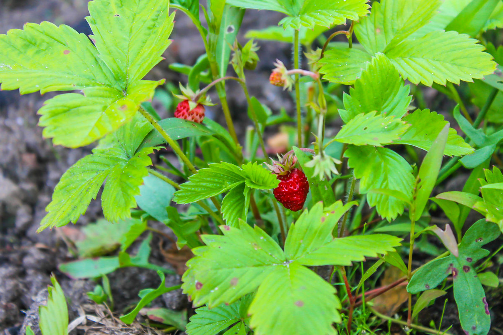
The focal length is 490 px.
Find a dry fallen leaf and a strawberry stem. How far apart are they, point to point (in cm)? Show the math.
Dry fallen leaf: at (392, 294), depth ≈ 20.5 cm
Strawberry stem: at (297, 85), depth ≈ 18.9 cm
Offset across the image ≈ 9.5 cm
Depth offset = 20.5 − 18.9 = 1.6 cm
Total distance = √(offset across the image² + depth offset²) = √(9.5² + 1.6²) = 9.6 cm
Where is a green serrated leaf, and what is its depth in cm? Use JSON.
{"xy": [95, 176], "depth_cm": 16.7}
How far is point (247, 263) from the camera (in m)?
0.15
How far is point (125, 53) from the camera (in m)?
0.16
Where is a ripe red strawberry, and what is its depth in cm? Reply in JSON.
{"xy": [292, 189], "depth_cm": 16.5}
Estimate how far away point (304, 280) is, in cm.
14.2
